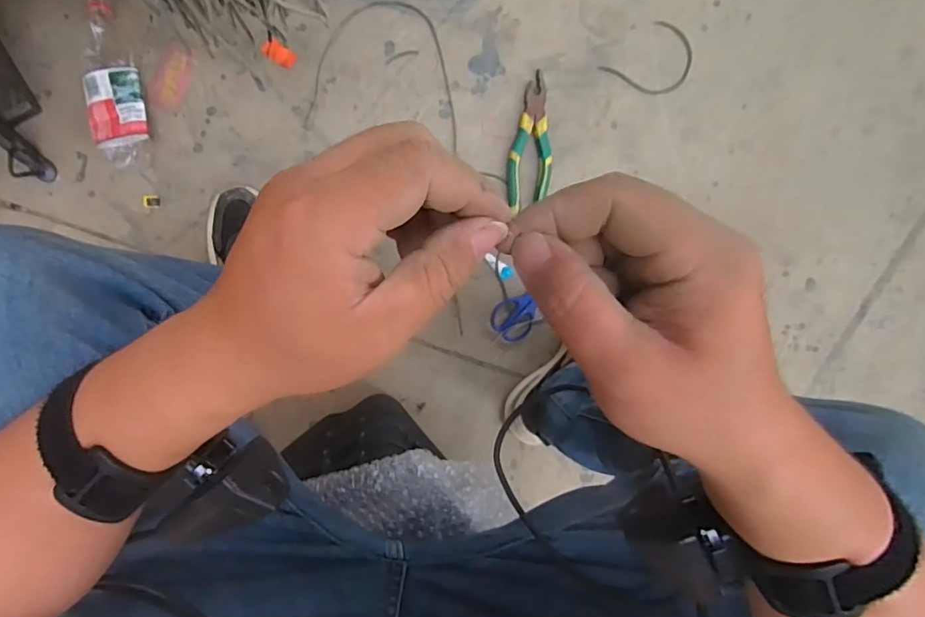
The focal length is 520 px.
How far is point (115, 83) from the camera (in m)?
0.675
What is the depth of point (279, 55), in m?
0.707
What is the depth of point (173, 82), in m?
0.712
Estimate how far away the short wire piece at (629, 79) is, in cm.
73.9
